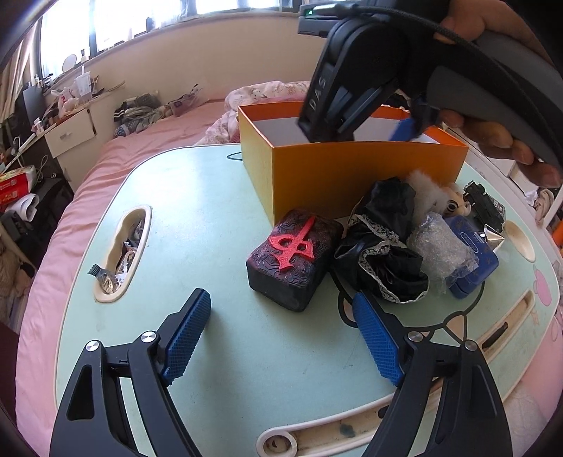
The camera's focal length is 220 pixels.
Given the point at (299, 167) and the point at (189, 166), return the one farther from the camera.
The point at (189, 166), by depth.
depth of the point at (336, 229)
Looks like 12.2 centimeters.
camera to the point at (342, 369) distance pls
It's about 9.2 centimeters away.
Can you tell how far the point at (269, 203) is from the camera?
I'd estimate 14.9 centimeters.
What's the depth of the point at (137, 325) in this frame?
That's 10.4 centimeters.
